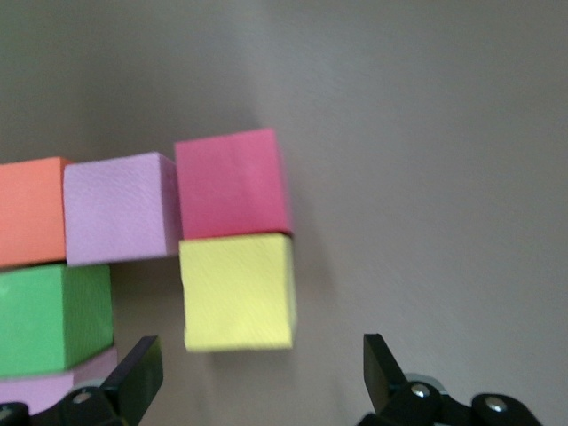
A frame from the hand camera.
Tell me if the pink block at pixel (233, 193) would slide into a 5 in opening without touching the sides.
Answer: Yep.
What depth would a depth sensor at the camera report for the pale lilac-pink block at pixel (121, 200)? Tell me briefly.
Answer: It's about 7.5 in away.
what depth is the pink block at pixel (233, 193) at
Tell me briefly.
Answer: Around 7.6 in.
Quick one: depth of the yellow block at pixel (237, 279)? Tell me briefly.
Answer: That's 7.2 in.
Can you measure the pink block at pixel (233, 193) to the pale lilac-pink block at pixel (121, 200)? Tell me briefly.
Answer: It's about 2.5 in.
